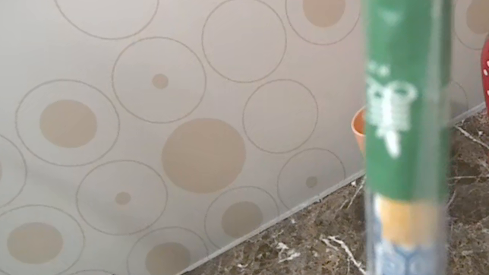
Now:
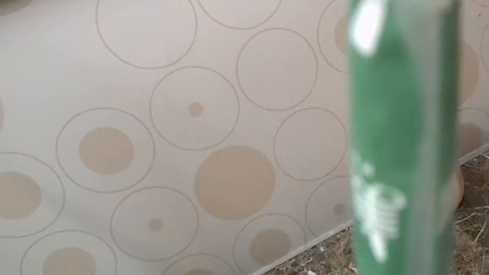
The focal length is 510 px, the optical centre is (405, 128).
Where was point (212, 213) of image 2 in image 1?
[182, 186]
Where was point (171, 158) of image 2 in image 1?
[136, 131]
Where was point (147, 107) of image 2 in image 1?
[110, 79]
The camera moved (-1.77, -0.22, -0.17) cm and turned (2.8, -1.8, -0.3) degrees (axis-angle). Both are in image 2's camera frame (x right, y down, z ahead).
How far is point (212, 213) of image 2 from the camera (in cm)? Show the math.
In image 1: (182, 186)
Lens distortion: small, but non-square pixels can throw off triangulation
Estimated depth ~ 69.5 cm
